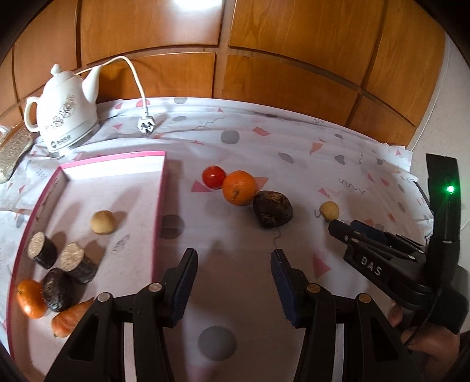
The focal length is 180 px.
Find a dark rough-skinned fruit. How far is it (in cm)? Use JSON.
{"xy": [272, 209], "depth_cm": 19.1}
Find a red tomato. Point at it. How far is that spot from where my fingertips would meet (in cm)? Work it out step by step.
Where the fingertips would meet: at (233, 252), depth ≈ 13.1 cm
Red tomato: at (213, 177), depth ≈ 20.8 cm
Forward = object depth − fingertip depth = 20.8 − 13.1 = 7.7 cm
Right of the fingertips ≈ -2.3 cm
Down from the fingertips ≈ -6.7 cm
Total distance = √(forward² + right² + down²) = √(7.7² + (-2.3)² + (-6.7)²) = 10.5 cm
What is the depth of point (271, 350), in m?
0.114
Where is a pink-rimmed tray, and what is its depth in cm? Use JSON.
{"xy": [157, 204], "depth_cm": 16.0}
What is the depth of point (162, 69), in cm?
30.7
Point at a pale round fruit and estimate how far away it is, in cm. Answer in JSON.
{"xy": [102, 222], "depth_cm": 14.7}
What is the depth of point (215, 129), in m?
0.316
